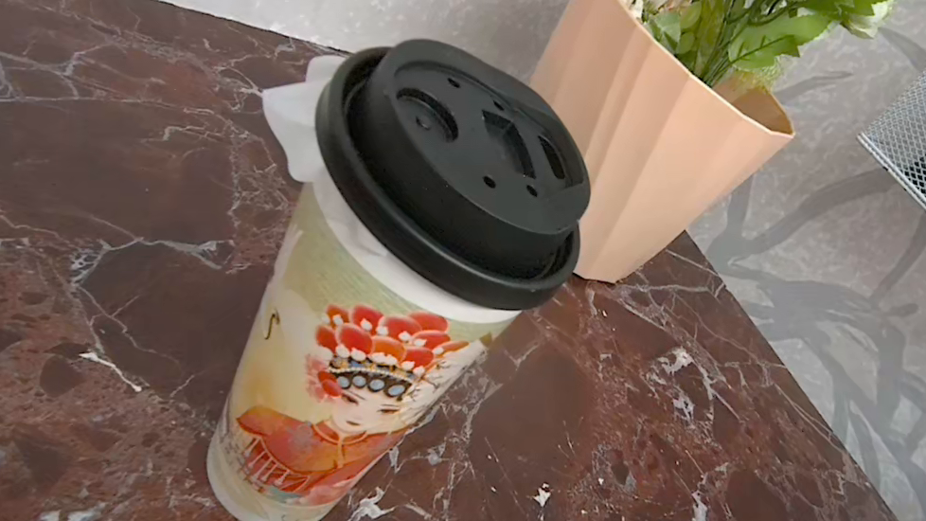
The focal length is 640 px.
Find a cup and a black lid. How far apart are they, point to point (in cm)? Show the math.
Cup: at (429, 243), depth ≈ 16.1 cm
Black lid: at (454, 165), depth ≈ 16.9 cm
Gap in the image plane ≈ 2.1 cm
Depth gap = 16.9 - 16.1 = 0.8 cm
Distance = sqrt(gap in the image plane^2 + depth gap^2) = sqrt(2.1^2 + 0.8^2) = 2.2 cm
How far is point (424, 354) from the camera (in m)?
0.194
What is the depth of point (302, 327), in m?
0.198
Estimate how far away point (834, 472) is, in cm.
59.0
